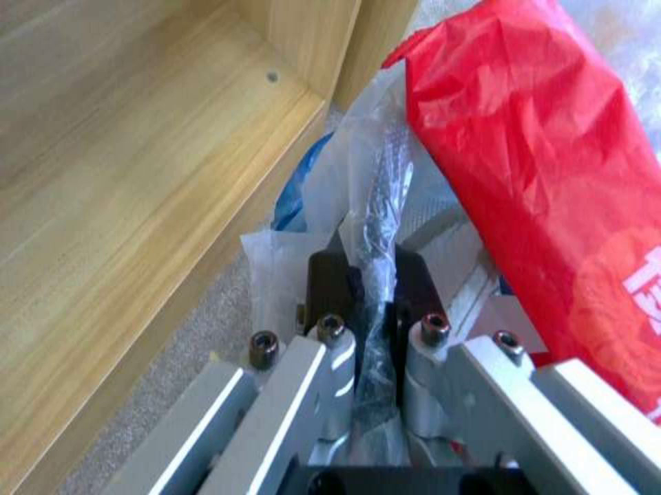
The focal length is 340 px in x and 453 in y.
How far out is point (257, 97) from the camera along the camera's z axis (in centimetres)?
43.0

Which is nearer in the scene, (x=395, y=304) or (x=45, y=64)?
(x=395, y=304)

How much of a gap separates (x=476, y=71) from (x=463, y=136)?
0.048 feet

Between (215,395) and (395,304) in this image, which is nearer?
(215,395)

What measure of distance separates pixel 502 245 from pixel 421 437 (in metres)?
0.05

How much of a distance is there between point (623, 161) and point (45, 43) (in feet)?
1.68

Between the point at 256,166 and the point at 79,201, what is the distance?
18.0cm

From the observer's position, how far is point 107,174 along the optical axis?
1.130 feet

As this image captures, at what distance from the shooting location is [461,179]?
103mm

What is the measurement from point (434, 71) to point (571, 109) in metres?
0.04

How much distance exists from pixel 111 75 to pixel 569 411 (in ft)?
1.54

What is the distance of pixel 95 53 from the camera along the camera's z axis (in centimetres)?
38.4

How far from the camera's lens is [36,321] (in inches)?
11.34

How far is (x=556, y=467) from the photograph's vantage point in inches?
2.21

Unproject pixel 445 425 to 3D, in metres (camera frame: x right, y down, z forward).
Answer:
(0.033, 0.037, 0.093)

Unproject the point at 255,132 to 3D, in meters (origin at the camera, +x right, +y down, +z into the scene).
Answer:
(-0.090, -0.109, 0.413)

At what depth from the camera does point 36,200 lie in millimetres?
318

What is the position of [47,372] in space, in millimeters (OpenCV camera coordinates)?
(-238, 77, 279)

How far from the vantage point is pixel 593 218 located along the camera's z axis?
9.0 centimetres

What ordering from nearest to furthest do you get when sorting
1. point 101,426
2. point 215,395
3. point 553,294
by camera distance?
point 215,395
point 553,294
point 101,426

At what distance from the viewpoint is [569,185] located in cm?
9.1

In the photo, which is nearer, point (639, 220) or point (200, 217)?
point (639, 220)

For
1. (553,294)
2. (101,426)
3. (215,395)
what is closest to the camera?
(215,395)
